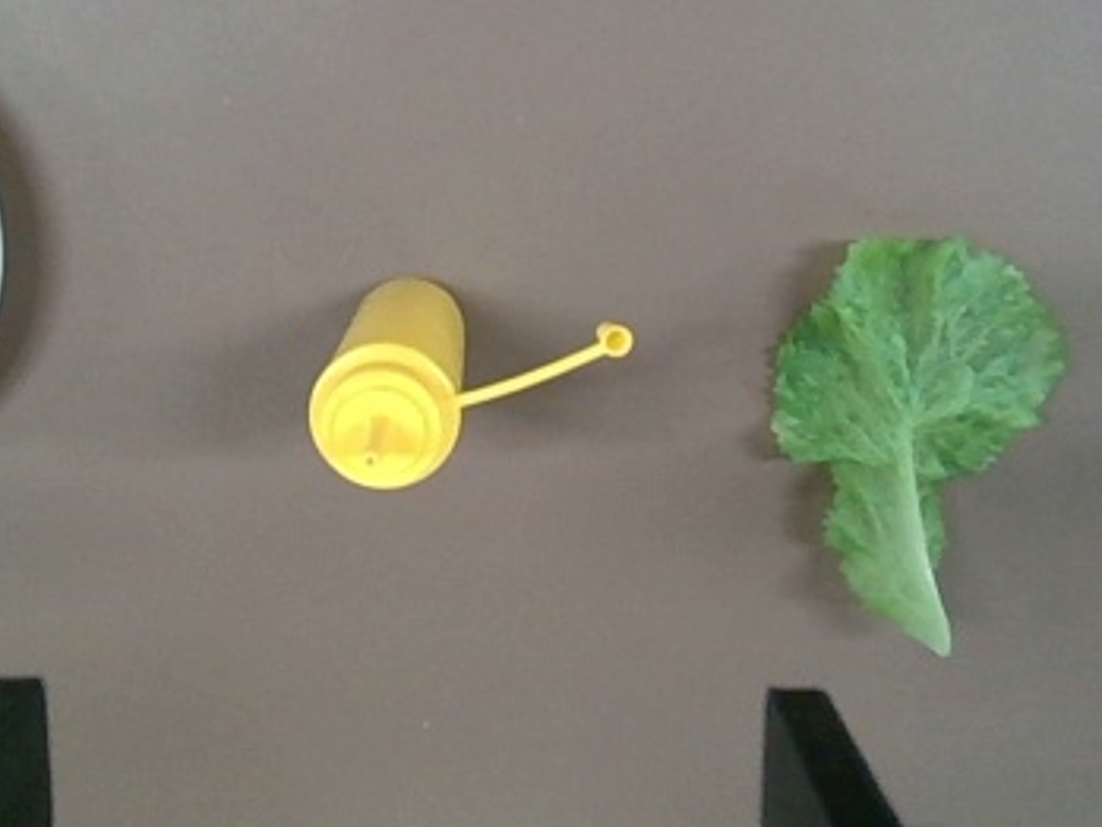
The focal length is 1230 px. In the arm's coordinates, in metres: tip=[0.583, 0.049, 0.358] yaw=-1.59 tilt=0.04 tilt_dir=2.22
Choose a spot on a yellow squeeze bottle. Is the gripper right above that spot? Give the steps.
Yellow squeeze bottle: pixel (386, 399)
Going straight down, the gripper lands at: (487, 295)
Offset right in the image ≈ -0.027 m
Offset up in the image ≈ -0.008 m
Image right, in the arm's axes = (cos(yaw), sin(yaw)) = (cos(-1.59), sin(-1.59)) = (-0.019, -1.000)
Image up, in the arm's axes = (-sin(yaw), cos(yaw)) = (1.000, -0.019)
Move = offset right × image right + offset up × image up = -0.027 × (-0.019, -1.000) + (-0.008) × (1.000, -0.019) = (-0.007, 0.027) m
New position = tip + move = (0.583, 0.049) + (-0.007, 0.027) = (0.576, 0.076) m
Length of the move = √((-0.007)² + 0.027²) = 0.028 m
Lined up (within 0.02 m)? 0.028 ≥ 0.02, so no
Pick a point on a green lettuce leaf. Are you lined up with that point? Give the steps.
Green lettuce leaf: pixel (926, 358)
Going straight down, the gripper lands at: (487, 295)
Offset right in the image ≈ 0.181 m
Offset up in the image ≈ -0.026 m
Image right, in the arm's axes = (cos(yaw), sin(yaw)) = (cos(-1.59), sin(-1.59)) = (-0.019, -1.000)
Image up, in the arm's axes = (-sin(yaw), cos(yaw)) = (1.000, -0.019)
Move = offset right × image right + offset up × image up = 0.181 × (-0.019, -1.000) + (-0.026) × (1.000, -0.019) = (-0.029, -0.181) m
New position = tip + move = (0.583, 0.049) + (-0.029, -0.181) = (0.554, -0.132) m
Length of the move = √((-0.029)² + (-0.181)²) = 0.183 m
Lined up (within 0.02 m)? 0.183 ≥ 0.02, so no
